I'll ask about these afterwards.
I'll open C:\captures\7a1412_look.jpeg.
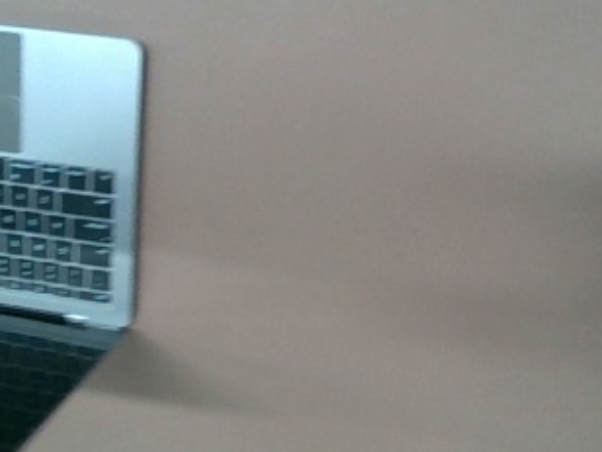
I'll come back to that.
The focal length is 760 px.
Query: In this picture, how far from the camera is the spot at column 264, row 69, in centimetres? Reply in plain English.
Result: That's 50.5 cm.
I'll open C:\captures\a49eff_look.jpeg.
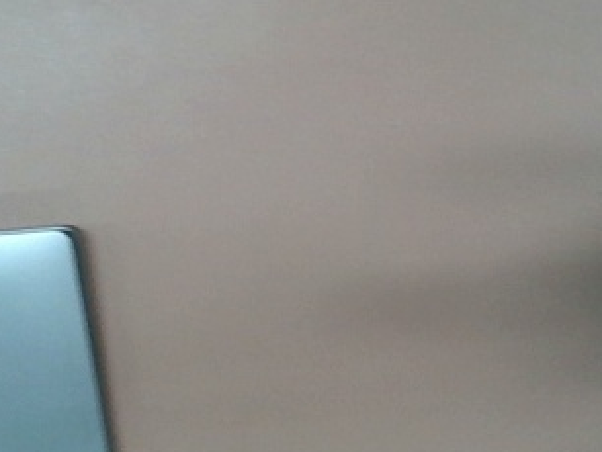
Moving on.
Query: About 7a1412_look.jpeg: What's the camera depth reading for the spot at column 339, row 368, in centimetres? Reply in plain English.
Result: Roughly 55.7 cm.
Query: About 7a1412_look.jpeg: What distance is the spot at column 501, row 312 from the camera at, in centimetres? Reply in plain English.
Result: Somewhere near 52.9 cm.
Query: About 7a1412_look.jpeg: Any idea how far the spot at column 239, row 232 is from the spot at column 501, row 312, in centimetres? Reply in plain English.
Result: That's roughly 19.2 cm.
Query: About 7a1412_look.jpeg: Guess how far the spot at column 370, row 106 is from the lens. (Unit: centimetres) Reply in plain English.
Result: It's roughly 50.3 cm from the lens.
